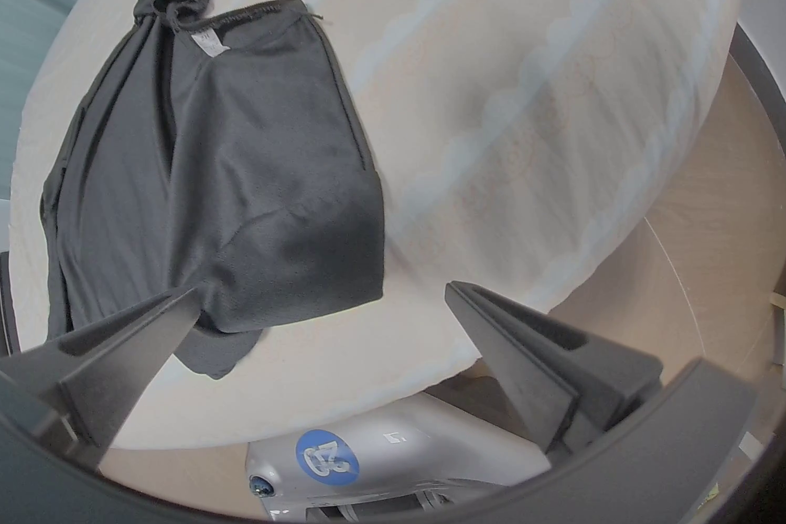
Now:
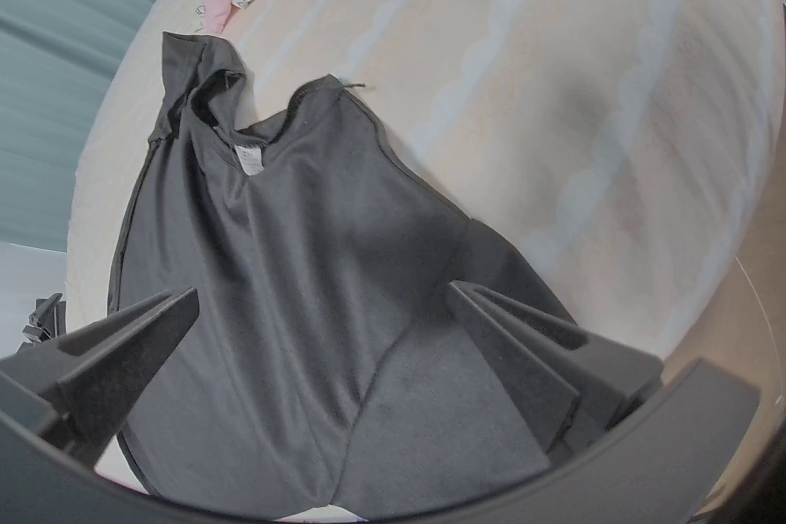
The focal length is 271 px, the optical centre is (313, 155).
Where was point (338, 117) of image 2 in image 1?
[297, 36]
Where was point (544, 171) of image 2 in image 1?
[474, 89]
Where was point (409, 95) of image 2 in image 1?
[366, 21]
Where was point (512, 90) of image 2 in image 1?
[454, 24]
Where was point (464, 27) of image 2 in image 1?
out of view
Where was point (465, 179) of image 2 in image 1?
[406, 90]
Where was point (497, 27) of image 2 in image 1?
out of view
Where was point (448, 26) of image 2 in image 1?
out of view
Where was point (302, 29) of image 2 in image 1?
out of view
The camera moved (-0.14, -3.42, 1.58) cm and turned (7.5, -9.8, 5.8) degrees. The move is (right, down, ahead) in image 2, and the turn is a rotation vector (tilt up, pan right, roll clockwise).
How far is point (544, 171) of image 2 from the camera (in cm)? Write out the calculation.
Match in image 1: (474, 89)
Lens distortion: too large to triangulate
Estimated depth ≈ 9.6 cm
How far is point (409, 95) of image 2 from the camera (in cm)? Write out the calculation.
Match in image 1: (366, 21)
Lens distortion: too large to triangulate
Estimated depth ≈ 14.8 cm
